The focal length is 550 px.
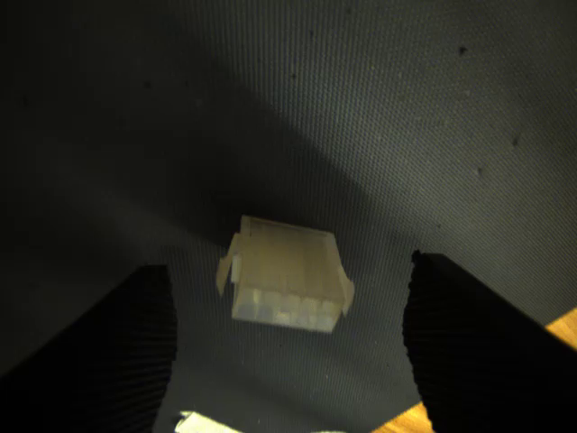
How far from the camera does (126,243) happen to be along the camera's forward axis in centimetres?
18.2

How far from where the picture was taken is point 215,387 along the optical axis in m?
0.224

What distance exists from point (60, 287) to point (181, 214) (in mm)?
52

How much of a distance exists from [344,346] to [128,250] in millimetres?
91

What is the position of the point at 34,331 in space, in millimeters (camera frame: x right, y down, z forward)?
(-92, 41, 200)

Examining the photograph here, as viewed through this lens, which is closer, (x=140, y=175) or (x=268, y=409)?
(x=140, y=175)

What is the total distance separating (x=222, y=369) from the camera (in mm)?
218

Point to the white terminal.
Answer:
[287,276]

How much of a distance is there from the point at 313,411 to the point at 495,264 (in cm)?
9.9

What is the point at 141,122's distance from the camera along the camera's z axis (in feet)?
0.523

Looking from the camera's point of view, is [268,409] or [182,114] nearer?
[182,114]

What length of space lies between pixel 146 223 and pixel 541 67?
0.129 meters

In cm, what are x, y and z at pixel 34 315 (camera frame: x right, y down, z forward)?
(-9.0, 3.5, 19.6)

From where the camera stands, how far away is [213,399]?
22.7 cm

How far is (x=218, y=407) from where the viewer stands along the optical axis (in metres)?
0.231

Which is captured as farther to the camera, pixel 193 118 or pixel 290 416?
pixel 290 416

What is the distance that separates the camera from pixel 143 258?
7.33 inches

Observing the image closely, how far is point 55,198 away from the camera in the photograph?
6.74 inches
